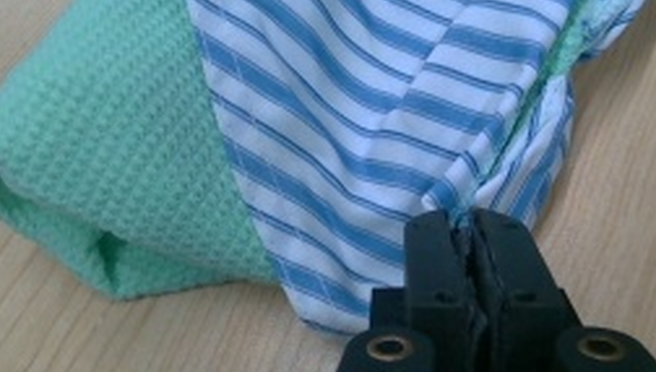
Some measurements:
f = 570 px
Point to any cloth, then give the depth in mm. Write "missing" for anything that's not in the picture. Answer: (370, 81), 123 millimeters
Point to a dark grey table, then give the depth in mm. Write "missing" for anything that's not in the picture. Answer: missing
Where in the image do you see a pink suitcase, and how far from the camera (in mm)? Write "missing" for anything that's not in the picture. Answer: missing
